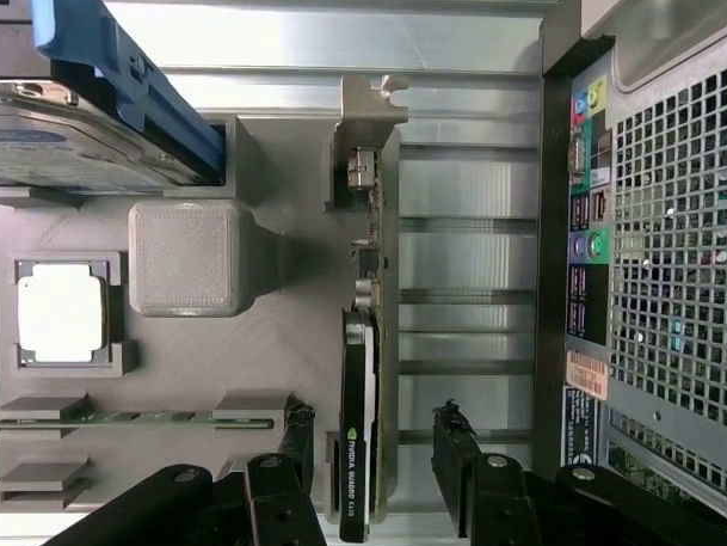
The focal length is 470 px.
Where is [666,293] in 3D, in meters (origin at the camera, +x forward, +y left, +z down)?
(0.173, -0.111, 0.007)

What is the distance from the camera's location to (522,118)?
0.261 m

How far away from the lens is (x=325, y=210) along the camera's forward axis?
0.250 m

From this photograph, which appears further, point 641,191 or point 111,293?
point 111,293

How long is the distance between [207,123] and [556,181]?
17.3 centimetres

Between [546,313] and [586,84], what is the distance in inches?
4.52

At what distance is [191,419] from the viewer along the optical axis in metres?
0.234

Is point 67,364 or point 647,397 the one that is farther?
point 67,364

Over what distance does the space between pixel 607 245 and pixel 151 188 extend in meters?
0.212

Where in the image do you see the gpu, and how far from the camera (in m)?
(359, 385), 0.180 m

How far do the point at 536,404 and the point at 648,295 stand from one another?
0.093 meters

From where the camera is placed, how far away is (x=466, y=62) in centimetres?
25.8

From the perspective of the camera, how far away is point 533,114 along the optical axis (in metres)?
0.261

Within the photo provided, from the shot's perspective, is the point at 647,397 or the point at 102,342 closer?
the point at 647,397

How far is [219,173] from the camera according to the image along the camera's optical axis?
0.210m

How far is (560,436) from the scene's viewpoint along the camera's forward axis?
24.9cm

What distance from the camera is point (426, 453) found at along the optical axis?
0.263 metres

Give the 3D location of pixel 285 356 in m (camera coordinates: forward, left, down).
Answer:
(0.254, 0.042, 0.045)
